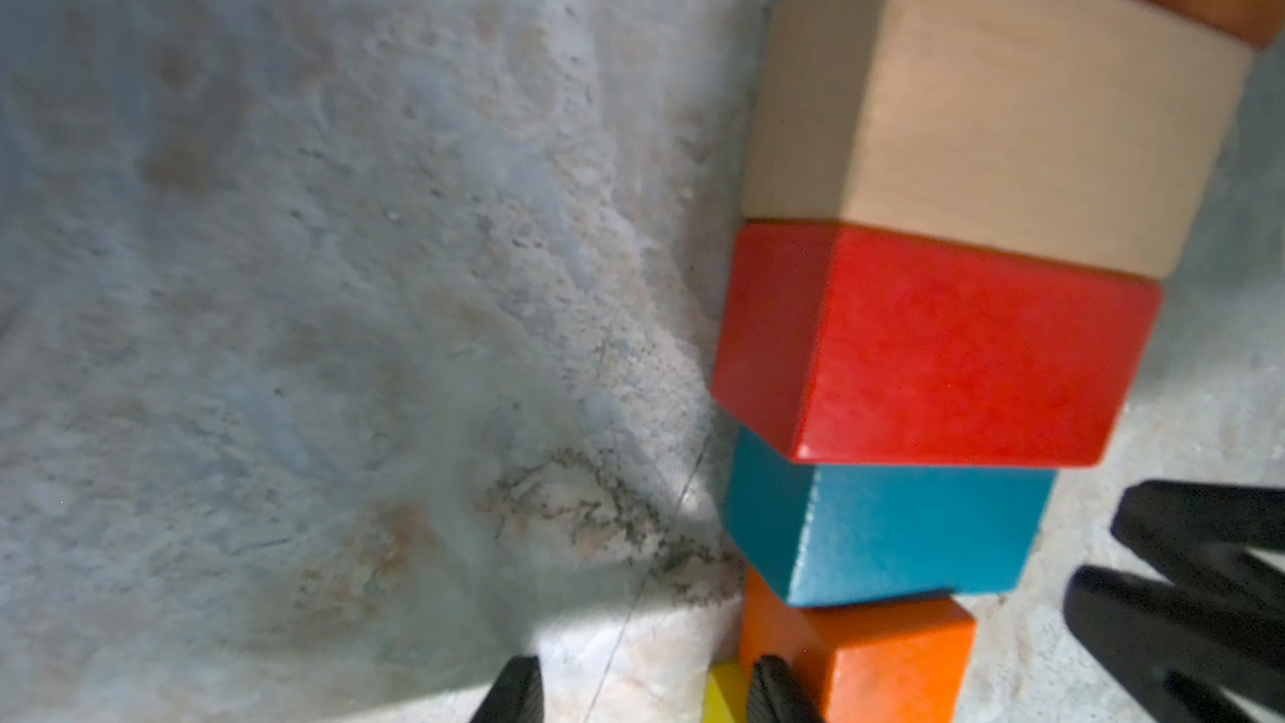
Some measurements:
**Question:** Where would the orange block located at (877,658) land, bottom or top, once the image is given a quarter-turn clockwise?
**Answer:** bottom

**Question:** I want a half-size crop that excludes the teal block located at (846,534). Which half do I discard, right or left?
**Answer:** right

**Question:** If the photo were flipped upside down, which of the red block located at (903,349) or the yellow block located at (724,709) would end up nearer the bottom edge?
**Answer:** the red block

